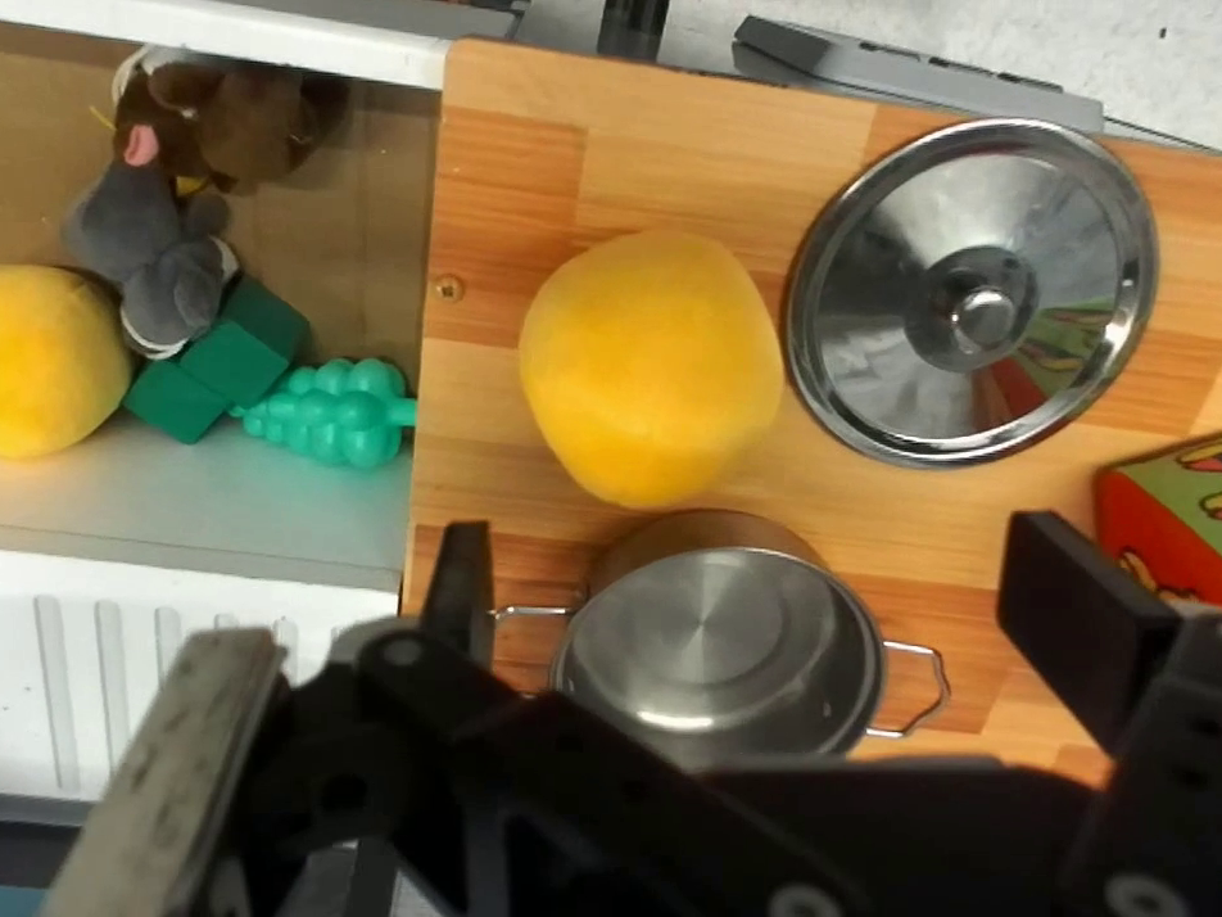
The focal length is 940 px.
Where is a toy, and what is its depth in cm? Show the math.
Pixel: (339, 411)
Opposite edges: (322, 462), (326, 364)
Span in the image = sqrt((326 - 322)^2 + (462 - 364)^2) = 98 px
Real span: about 3.7 cm
Distance = focal length * real span / span in the image = 940 * 3.7 / 98 = 35.5 cm
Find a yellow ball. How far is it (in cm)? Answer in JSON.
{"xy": [19, 349], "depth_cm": 30.8}
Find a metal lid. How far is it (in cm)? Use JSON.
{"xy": [978, 260], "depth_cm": 23.9}
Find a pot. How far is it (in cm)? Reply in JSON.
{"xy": [722, 649], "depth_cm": 30.7}
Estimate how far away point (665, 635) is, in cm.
30.4
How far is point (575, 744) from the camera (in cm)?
8.6
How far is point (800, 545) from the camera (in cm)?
27.6
